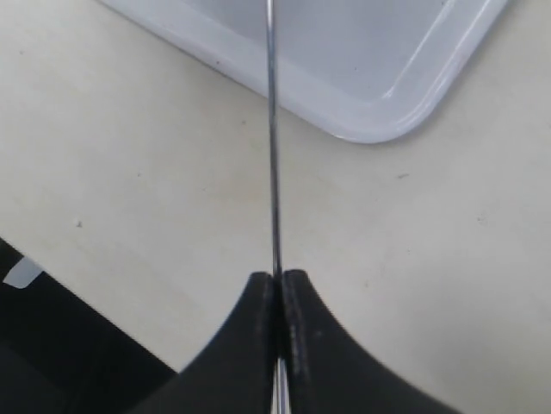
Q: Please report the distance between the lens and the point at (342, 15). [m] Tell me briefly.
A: Depth: 0.179 metres.
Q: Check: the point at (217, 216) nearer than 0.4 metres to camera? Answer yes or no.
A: Yes
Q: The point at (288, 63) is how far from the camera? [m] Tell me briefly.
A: About 0.186 metres from the camera.
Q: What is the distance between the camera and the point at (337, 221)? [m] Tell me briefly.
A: 0.201 metres, roughly.
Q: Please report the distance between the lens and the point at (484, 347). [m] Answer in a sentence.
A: The point at (484, 347) sits about 0.202 metres away.
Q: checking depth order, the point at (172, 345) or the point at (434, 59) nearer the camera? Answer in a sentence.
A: The point at (434, 59) is nearer the lens.
